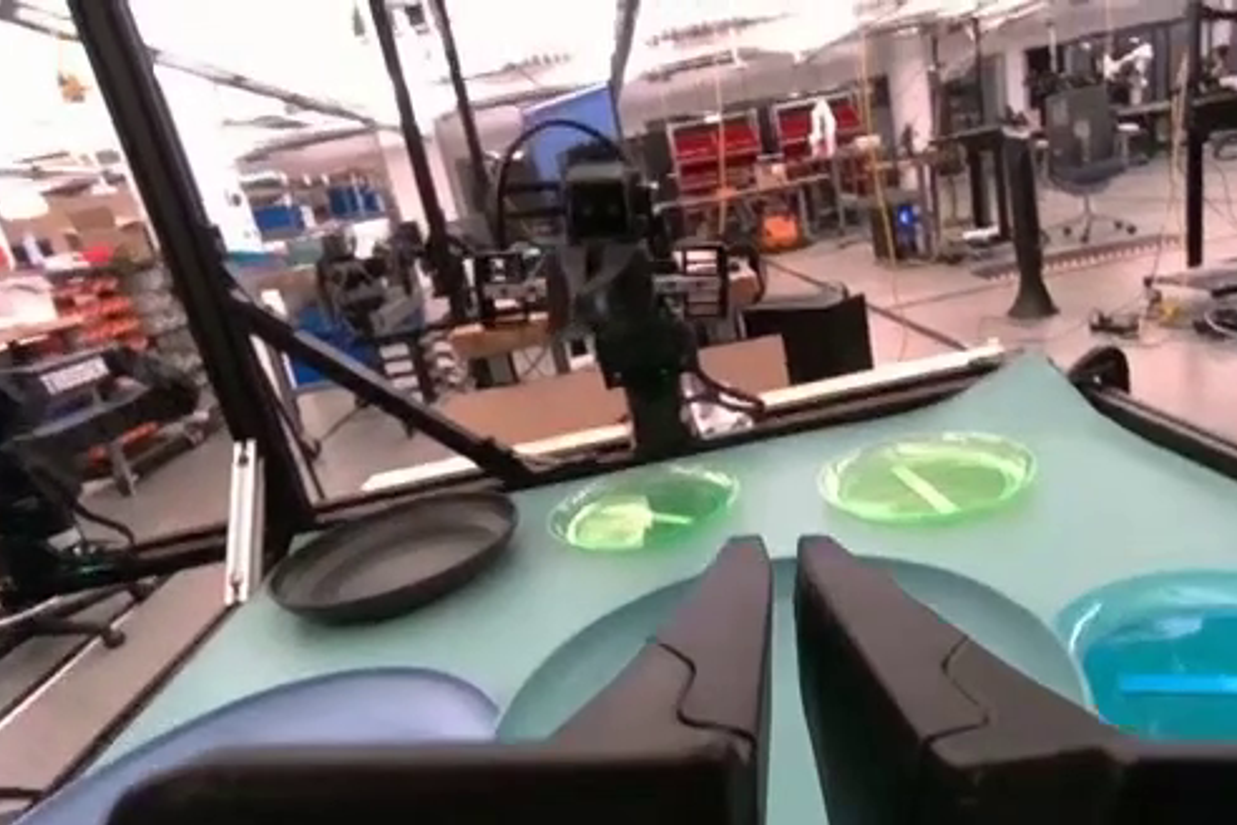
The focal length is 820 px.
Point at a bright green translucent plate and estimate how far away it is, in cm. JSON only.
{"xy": [934, 479], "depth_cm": 61.7}
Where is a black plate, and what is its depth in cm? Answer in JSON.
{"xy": [390, 562], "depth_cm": 65.9}
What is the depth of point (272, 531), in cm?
75.2
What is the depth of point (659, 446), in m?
0.766
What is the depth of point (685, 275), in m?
0.591
